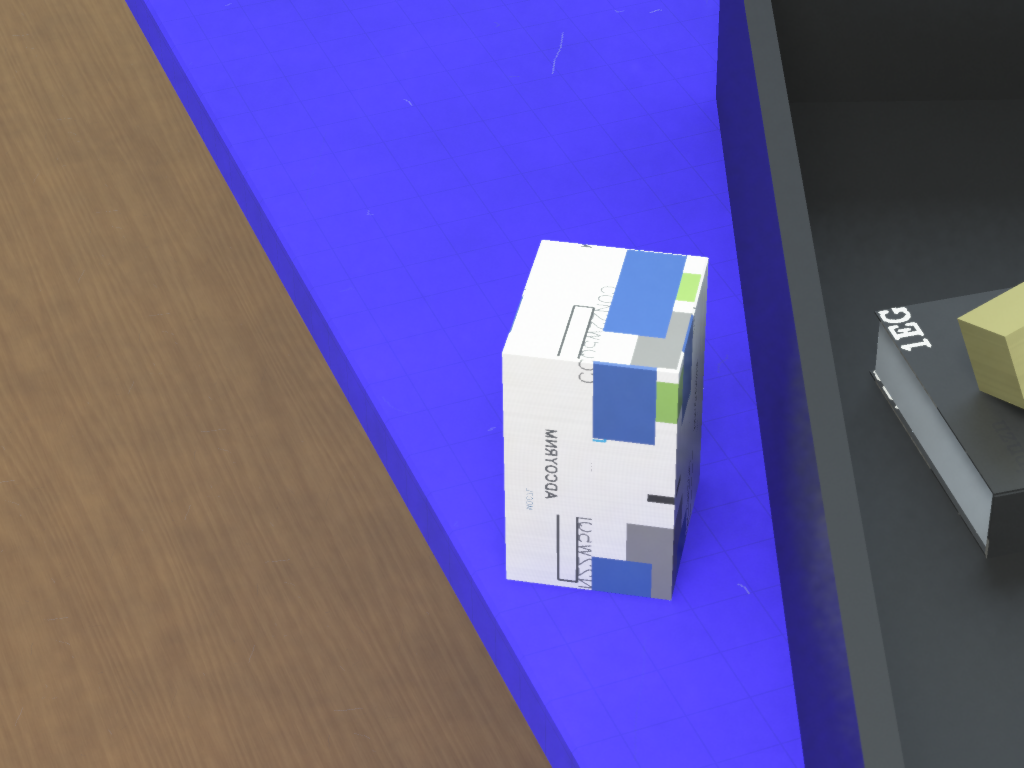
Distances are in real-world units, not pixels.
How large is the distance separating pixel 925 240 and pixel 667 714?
0.331 m

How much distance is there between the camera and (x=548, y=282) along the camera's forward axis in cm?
98.9

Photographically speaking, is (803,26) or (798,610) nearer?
(798,610)

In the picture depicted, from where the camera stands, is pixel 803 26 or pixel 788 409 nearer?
pixel 788 409

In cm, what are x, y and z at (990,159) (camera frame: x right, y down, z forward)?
(23.0, -10.8, 125.5)

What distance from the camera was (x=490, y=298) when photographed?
1.174m

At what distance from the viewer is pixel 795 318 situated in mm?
956

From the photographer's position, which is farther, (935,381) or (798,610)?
(935,381)

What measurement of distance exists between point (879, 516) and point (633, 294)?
0.148 meters

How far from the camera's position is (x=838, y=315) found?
3.792 feet

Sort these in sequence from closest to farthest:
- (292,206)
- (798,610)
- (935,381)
1. (798,610)
2. (935,381)
3. (292,206)

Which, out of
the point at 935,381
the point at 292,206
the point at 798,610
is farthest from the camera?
the point at 292,206

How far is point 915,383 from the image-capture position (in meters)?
1.075

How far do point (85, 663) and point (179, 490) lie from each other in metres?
0.236

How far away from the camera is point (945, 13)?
4.162 feet

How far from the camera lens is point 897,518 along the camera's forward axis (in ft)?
3.430

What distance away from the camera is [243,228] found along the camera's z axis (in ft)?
8.985

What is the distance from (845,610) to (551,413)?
0.176 meters

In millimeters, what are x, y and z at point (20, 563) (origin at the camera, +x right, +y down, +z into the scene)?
(-437, 160, 2321)

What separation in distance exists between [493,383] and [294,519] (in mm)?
1260

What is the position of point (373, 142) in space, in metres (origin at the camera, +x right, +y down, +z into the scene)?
(-0.068, -0.118, 1.280)

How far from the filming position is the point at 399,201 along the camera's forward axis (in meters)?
1.238

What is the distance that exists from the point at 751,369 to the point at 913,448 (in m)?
0.086
